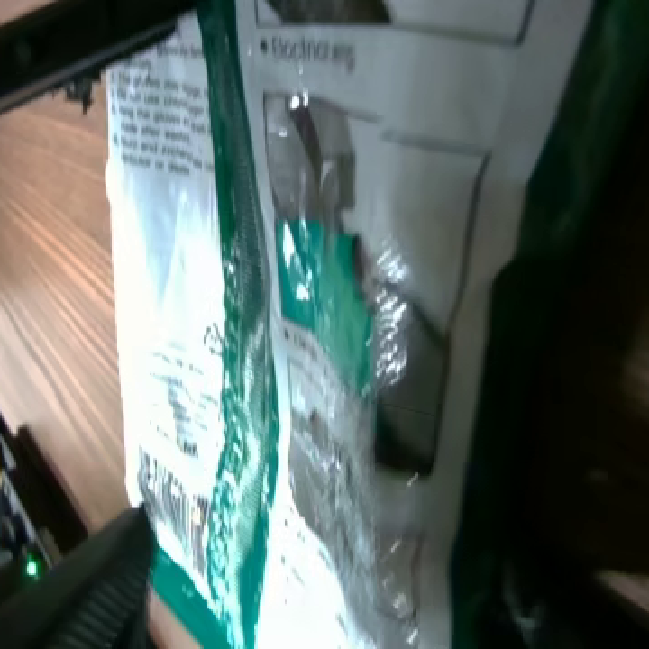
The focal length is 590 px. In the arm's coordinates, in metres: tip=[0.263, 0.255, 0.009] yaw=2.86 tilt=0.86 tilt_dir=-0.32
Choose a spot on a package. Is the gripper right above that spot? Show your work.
Package: pixel (338, 271)
Spot straight below the gripper: (406, 480)
Offset right in the picture ≈ -0.002 m
Offset up in the picture ≈ 0.043 m
Picture right, in the arm's axes = (cos(yaw), sin(yaw)) = (cos(2.86), sin(2.86)) = (-0.961, 0.278)
Picture up, in the arm's axes = (-sin(yaw), cos(yaw)) = (-0.278, -0.961)
Move = offset right × picture right + offset up × picture up = -0.002 × (-0.961, 0.278) + 0.043 × (-0.278, -0.961) = (-0.010, -0.042) m
Goal = tip + move = (0.263, 0.255) + (-0.010, -0.042) = (0.253, 0.213) m
Length of the move = √((-0.010)² + (-0.042)²) = 0.043 m
Lined up (within 0.02 m)? 0.043 ≥ 0.02, so no
